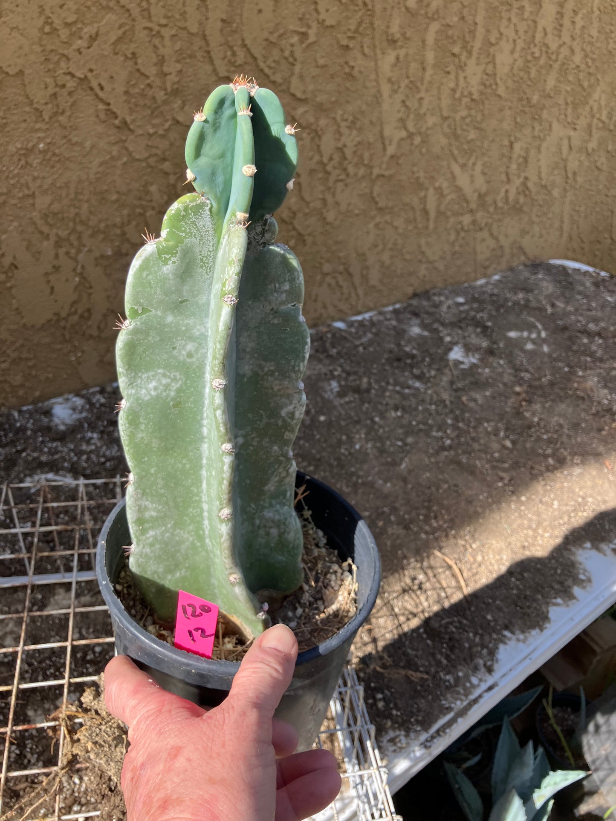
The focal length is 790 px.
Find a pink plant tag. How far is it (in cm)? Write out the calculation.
Pixel: (195, 625)
Edge pixels: (189, 593), (199, 655)
Size in pixels = sqrt((199 - 189)^2 + (655 - 593)^2) = 63 px
Real size ≈ 3.6 cm
Distance from the camera = focal length * real size / size in pixels = 790 * 3.6 / 63 = 45.1 cm
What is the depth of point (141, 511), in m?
0.45
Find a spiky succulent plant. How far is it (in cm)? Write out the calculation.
Pixel: (215, 371)
Edge pixels: (207, 597), (235, 79)
Size in pixels = sqrt((235 - 207)^2 + (597 - 79)^2) = 519 px
Real size ≈ 28.0 cm
Distance from the camera = focal length * real size / size in pixels = 790 * 28.0 / 519 = 42.6 cm
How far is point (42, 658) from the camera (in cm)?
60.3
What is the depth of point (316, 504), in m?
0.56
